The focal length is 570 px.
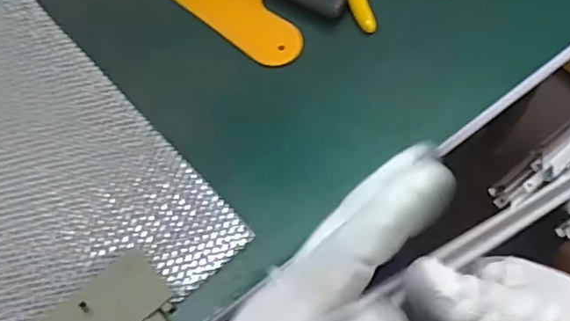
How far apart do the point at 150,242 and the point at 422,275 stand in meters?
0.21

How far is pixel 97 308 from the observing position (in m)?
0.36

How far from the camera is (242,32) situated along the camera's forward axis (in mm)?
427

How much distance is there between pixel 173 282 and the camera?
35.8 cm

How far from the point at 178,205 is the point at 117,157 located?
0.167ft

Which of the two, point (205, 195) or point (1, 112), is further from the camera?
point (1, 112)

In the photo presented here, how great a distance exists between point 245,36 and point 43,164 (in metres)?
0.16

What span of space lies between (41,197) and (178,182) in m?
0.09

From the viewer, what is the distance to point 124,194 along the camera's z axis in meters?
0.38

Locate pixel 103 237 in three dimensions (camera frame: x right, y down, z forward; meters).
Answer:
(-0.109, 0.048, 0.373)

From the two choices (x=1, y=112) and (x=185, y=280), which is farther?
(x=1, y=112)

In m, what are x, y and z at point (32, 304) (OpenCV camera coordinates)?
(-0.146, 0.086, 0.364)

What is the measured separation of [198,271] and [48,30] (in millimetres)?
212

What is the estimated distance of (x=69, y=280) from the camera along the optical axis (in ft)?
1.20

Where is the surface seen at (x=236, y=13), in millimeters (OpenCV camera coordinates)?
(-32, -105, 433)

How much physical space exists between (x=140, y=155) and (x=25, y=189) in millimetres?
74

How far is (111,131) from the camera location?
399 millimetres

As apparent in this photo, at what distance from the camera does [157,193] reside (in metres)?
0.38

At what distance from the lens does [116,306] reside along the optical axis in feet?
1.17

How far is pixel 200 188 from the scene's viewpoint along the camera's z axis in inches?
15.01
